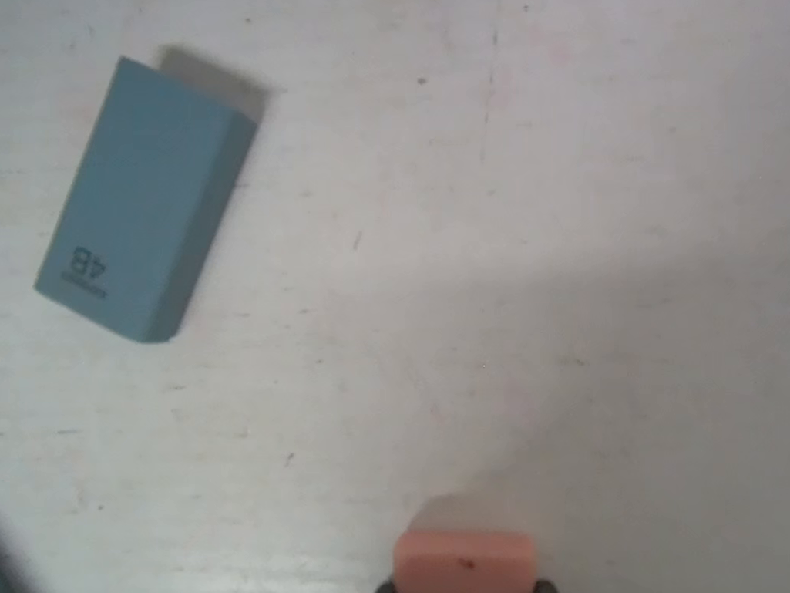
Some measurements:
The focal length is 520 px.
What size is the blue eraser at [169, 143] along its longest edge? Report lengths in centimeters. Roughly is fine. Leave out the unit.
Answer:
4
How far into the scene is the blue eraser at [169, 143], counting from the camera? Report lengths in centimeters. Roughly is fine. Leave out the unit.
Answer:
8
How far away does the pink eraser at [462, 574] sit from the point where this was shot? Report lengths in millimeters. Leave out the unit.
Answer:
82
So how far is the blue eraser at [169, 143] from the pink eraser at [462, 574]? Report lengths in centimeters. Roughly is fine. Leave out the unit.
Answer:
8
